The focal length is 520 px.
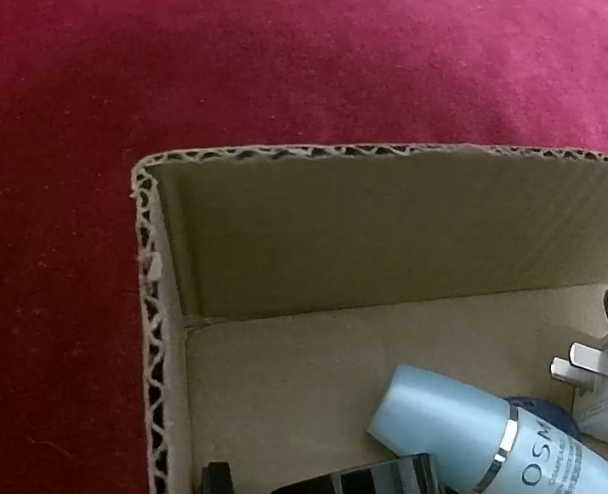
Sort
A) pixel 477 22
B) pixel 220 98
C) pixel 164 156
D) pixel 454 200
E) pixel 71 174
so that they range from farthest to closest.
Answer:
pixel 477 22 > pixel 220 98 > pixel 71 174 > pixel 454 200 > pixel 164 156

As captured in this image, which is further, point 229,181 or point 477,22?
point 477,22

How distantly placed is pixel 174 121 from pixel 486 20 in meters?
0.176

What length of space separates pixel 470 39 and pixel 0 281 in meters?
0.227

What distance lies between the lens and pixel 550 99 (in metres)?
0.222

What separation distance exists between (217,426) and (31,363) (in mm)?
54

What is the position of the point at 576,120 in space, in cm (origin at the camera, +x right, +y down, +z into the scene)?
(13.0, -6.4, 21.9)

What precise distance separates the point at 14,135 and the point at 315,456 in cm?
14.9

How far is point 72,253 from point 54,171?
0.115 feet

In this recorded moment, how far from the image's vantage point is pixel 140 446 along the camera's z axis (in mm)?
120

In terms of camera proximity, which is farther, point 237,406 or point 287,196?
point 237,406

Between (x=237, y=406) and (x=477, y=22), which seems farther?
(x=477, y=22)

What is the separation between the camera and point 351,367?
14.0 centimetres

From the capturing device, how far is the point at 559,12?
0.902 ft

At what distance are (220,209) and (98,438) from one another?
0.223ft

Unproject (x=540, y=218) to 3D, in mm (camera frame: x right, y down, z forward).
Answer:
(60, -9, 124)

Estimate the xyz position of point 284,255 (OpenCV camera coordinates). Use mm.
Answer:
(-4, 2, 119)

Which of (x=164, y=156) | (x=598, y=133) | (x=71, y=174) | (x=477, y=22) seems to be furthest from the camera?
(x=477, y=22)

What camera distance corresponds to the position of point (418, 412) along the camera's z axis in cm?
11.4

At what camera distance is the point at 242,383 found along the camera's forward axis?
13.3cm

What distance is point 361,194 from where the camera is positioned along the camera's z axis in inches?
4.13

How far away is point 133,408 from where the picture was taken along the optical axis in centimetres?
12.4

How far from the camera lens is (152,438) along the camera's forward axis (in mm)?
65
